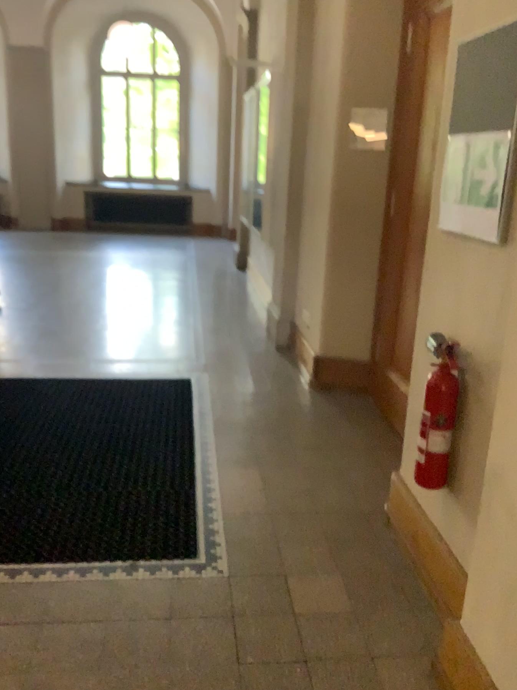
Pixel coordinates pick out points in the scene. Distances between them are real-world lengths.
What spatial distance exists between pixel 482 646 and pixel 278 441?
1761mm

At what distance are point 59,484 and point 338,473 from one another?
1.28 m

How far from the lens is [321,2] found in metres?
3.96

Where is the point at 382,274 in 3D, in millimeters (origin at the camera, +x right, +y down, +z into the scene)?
(755, -432, 3793)

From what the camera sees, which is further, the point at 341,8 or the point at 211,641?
the point at 341,8

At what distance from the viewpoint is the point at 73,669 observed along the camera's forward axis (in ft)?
5.82

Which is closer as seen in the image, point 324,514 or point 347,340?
point 324,514

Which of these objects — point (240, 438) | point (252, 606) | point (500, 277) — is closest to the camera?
point (500, 277)

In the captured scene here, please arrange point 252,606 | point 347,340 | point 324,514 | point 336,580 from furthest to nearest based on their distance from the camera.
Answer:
point 347,340
point 324,514
point 336,580
point 252,606

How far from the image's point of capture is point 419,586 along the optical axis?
7.21ft

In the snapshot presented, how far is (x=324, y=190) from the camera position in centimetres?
389

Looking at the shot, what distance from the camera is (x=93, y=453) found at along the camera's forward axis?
304cm

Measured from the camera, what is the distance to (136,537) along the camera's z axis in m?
2.39

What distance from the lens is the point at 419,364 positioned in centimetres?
217

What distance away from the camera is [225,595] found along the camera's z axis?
6.90 feet

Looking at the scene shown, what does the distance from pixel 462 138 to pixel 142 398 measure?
8.04ft

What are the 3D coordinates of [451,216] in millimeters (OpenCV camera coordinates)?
(640, -426, 2057)

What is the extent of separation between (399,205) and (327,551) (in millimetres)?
2062

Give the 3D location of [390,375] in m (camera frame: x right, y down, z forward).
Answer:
(0.77, 0.18, 3.63)

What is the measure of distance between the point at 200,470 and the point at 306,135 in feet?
8.63

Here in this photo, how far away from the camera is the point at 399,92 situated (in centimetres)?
355

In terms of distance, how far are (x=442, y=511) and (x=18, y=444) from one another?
2.06 metres

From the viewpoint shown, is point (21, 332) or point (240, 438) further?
point (21, 332)
